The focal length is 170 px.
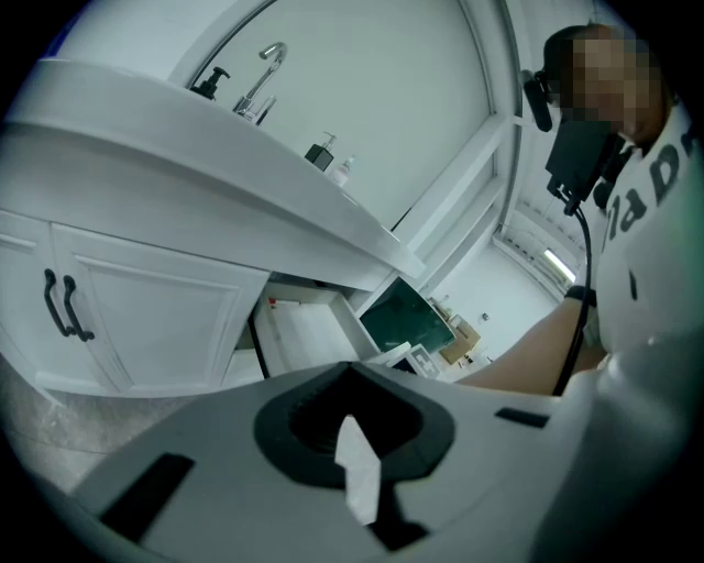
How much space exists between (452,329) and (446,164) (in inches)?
89.78

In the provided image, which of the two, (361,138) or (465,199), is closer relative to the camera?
(361,138)

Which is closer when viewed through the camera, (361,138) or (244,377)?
(244,377)

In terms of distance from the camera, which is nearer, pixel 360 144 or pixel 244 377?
pixel 244 377

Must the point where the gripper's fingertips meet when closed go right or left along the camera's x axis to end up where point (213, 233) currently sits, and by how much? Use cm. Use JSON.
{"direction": "left", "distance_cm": 15.5}

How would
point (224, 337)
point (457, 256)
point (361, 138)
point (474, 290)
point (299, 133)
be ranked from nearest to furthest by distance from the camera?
1. point (224, 337)
2. point (299, 133)
3. point (361, 138)
4. point (457, 256)
5. point (474, 290)

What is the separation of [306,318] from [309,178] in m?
0.338

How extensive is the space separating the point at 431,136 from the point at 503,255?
363.0cm

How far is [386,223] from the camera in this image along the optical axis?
132.1 centimetres

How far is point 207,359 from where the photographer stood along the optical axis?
256 millimetres

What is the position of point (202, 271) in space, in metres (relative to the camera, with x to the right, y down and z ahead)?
(-0.179, -0.013, 0.160)

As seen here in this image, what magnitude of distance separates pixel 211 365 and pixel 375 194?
1.190 metres

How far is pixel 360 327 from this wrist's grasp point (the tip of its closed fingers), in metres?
0.332

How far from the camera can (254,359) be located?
1.149 feet

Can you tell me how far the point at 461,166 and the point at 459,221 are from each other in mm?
982

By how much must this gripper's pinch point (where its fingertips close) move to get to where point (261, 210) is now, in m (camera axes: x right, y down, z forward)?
(-0.105, -0.130, 0.047)

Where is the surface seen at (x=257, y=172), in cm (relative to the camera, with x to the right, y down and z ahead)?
(-7.2, -8.5, 10.4)

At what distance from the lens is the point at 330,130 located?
61.4 centimetres

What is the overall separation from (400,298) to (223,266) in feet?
2.943

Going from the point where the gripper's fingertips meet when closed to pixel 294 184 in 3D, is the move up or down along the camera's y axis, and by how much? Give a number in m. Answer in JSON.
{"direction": "up", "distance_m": 0.138}

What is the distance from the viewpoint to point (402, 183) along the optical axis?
108.3 cm

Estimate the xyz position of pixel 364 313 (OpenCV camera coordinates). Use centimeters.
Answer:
(9.0, 22.8, 115.5)

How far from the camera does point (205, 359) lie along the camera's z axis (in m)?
0.251

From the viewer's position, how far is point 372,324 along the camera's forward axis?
3.759ft

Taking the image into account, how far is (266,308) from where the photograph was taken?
258 millimetres

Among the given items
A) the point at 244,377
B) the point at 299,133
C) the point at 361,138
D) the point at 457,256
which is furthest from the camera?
the point at 457,256

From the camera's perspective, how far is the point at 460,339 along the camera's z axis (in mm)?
2258
